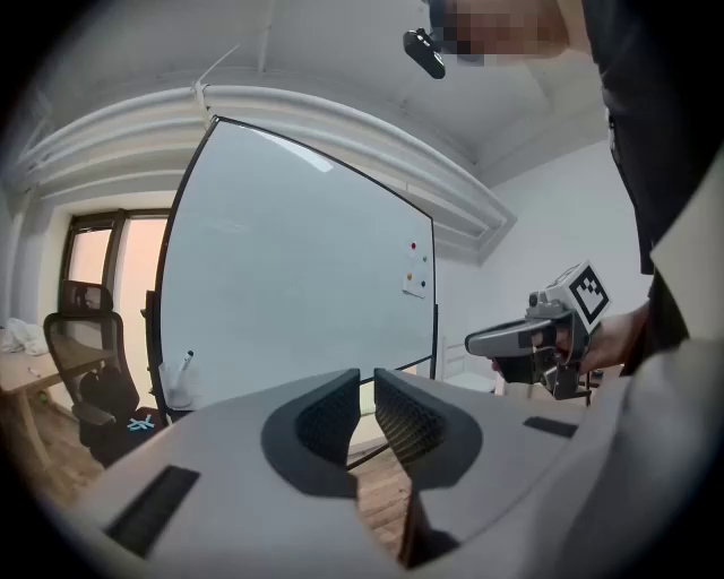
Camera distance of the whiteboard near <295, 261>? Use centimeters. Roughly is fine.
About 50cm.
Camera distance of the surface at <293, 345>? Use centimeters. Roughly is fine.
About 48cm.
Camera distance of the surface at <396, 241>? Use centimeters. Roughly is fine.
About 82cm.
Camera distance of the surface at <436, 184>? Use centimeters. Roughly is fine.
About 120cm.
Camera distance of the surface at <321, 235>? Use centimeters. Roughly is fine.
About 56cm.
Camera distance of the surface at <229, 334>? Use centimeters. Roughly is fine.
About 37cm.
